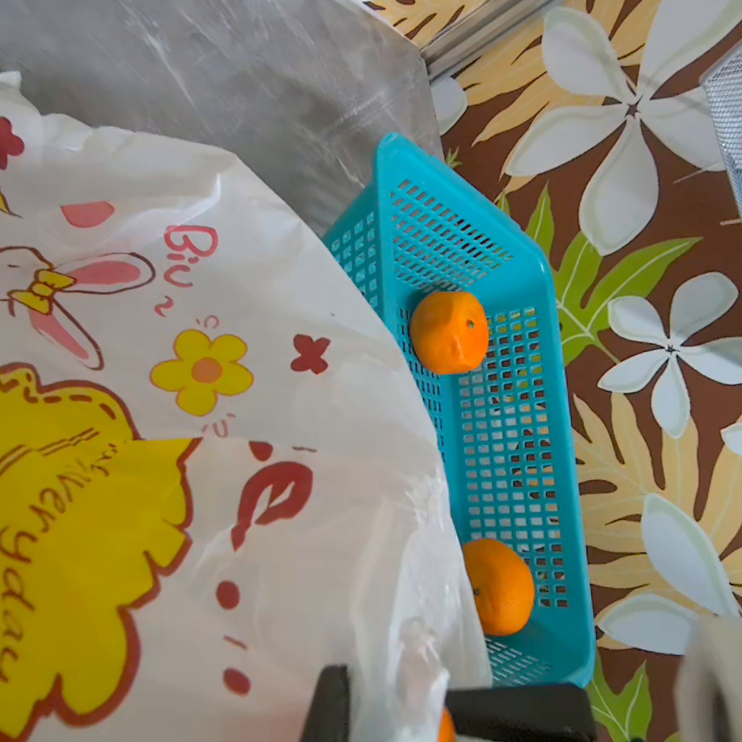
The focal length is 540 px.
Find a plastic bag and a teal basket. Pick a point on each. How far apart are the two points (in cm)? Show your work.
Plastic bag: at (44, 692), depth ≈ 10.1 cm
Teal basket: at (421, 236), depth ≈ 43.6 cm
Offset across the image ≈ 20.7 cm
Depth offset = 43.6 - 10.1 = 33.5 cm
Total distance = √(offset across the image² + depth offset²) = √(20.7² + 33.5²) = 39.4 cm
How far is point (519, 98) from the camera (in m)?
0.632
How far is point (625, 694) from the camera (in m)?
0.602
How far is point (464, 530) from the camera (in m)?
0.511
